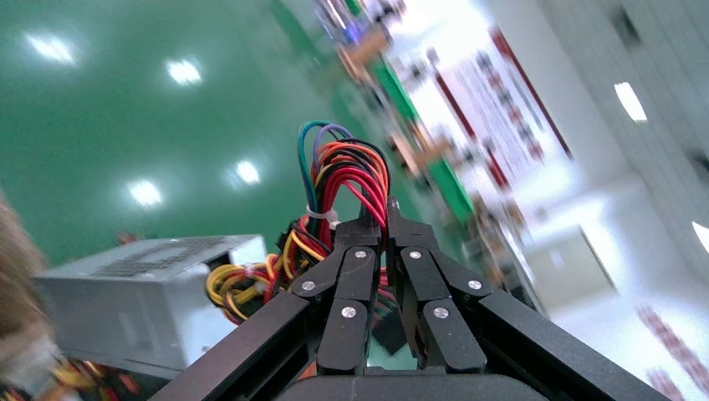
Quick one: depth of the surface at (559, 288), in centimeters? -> It's about 487.7 centimeters away.
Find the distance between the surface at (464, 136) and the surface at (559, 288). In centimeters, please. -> About 242.1 centimeters.
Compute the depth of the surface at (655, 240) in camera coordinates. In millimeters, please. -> The camera is 4615 millimeters from the surface at (655, 240).
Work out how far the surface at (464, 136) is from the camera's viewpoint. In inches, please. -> The depth is 187.6 inches.
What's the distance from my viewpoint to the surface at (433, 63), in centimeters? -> It's roughly 469.8 centimeters from the lens.
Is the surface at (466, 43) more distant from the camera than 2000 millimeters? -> yep
